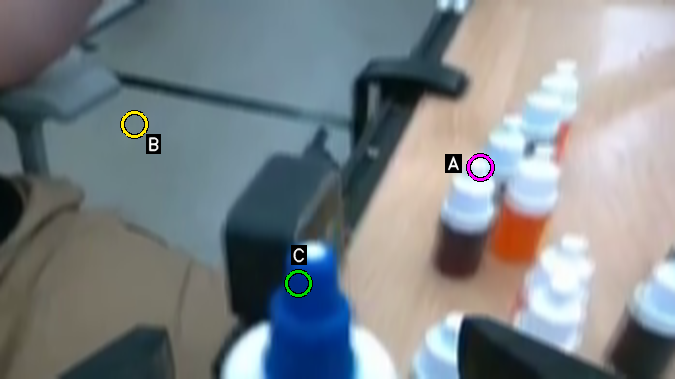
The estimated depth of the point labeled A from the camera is 229 mm.
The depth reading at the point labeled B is 1854 mm.
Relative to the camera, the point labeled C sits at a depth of 80 mm.
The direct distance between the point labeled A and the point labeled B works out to 1767 mm.
